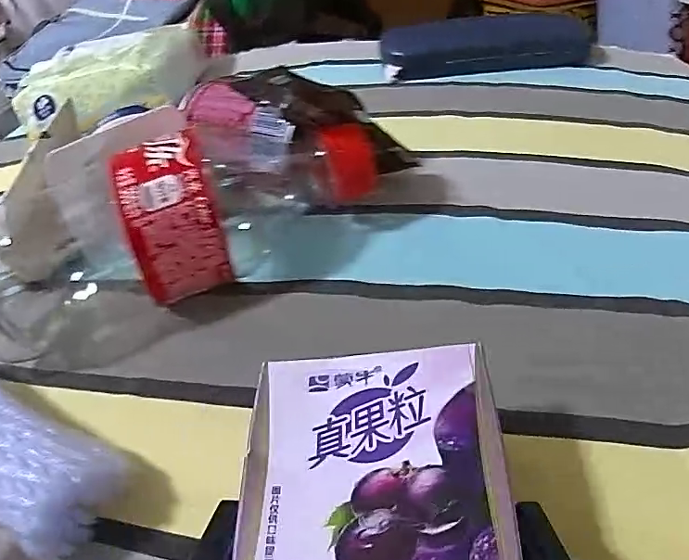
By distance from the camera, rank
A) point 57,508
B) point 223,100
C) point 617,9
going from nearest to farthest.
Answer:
point 57,508, point 223,100, point 617,9

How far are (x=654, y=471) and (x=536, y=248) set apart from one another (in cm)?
9.6

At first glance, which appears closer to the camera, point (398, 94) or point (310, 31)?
point (398, 94)

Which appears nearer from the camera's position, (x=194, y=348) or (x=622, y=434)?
(x=622, y=434)

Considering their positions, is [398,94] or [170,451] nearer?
[170,451]

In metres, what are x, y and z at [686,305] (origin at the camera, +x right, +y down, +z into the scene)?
(0.113, 0.005, 0.166)

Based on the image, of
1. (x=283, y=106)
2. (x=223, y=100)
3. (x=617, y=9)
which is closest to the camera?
(x=283, y=106)

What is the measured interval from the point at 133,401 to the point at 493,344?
11.3cm

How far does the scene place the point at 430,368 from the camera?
0.11m

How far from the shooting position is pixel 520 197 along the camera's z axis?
0.23m

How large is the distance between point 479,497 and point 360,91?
30.2 cm

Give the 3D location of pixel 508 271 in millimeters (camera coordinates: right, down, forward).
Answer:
(56, -4, 191)

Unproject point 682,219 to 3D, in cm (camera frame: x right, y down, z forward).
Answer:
(13.5, -2.9, 20.2)

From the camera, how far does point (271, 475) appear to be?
10.1 cm

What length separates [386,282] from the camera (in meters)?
0.20

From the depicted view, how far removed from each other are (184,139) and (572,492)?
0.16 metres

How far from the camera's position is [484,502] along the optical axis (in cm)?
8.9

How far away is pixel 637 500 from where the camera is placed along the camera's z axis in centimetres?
11.8

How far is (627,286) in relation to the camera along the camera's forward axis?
0.580ft

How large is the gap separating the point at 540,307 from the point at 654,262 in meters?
0.05

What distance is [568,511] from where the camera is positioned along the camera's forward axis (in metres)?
0.12

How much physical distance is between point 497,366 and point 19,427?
13.6cm

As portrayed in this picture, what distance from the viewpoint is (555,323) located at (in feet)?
0.55
